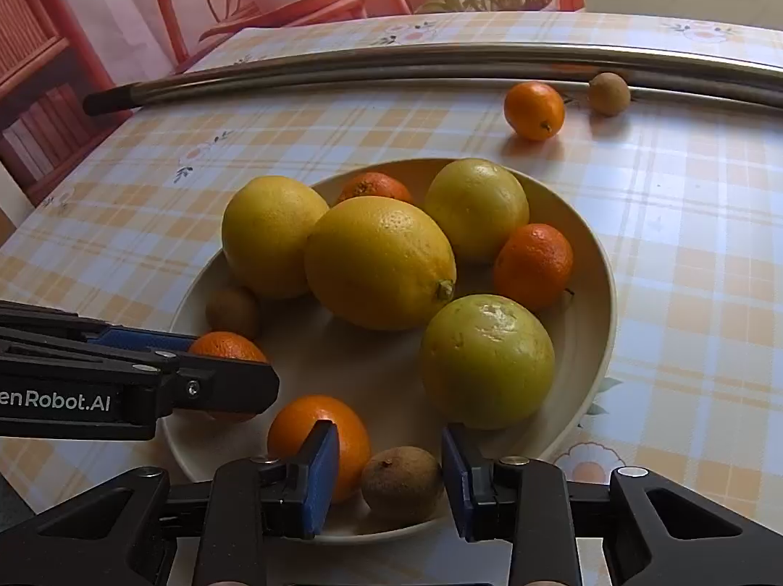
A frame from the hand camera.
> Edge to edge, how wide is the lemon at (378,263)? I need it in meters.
About 0.062m
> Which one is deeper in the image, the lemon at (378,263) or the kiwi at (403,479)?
The lemon
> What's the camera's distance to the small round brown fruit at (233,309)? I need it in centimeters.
About 24.2cm
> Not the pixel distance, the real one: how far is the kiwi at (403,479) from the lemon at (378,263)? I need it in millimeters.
About 88mm
